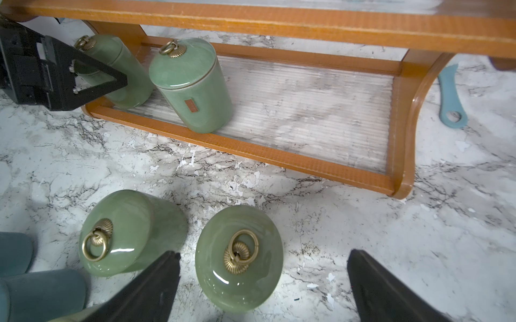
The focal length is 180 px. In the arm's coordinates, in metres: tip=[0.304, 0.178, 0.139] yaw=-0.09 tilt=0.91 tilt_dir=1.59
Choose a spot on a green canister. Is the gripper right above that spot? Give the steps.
Green canister: at (240, 259)
Spot straight below the gripper: (268, 258)
Offset right in the image ~ -0.020 m
Offset up in the image ~ -0.001 m
Image right, in the arm's axes = (cos(yaw), sin(yaw)) = (cos(-0.09), sin(-0.09)) = (0.996, -0.090)
Image up, in the arm's axes = (-sin(yaw), cos(yaw)) = (0.090, 0.996)
Move = offset right * image right + offset up * image up = -0.020 * (0.996, -0.090) + (-0.001) * (0.090, 0.996) = (-0.020, 0.001) m
Target = tip + move = (0.304, 0.178) + (-0.020, 0.001) = (0.284, 0.179) m
Distance to move = sqrt((-0.020)**2 + 0.001**2) = 0.02002 m
Lined up (within 0.02 m)? 0.02002 >= 0.02, so no
